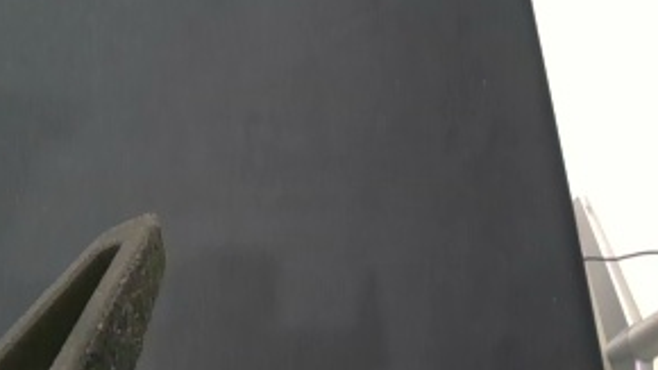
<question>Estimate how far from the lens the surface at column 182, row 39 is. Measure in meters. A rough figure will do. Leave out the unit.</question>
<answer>0.53</answer>
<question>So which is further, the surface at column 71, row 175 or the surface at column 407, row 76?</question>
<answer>surface at column 407, row 76</answer>
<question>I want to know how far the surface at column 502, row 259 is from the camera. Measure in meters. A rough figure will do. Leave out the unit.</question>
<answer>0.48</answer>
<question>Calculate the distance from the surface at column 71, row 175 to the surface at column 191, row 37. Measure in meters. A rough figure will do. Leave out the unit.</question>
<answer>0.13</answer>
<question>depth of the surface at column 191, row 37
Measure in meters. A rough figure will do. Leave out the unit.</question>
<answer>0.53</answer>
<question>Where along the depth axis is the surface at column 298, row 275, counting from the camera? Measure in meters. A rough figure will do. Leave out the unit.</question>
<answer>0.45</answer>
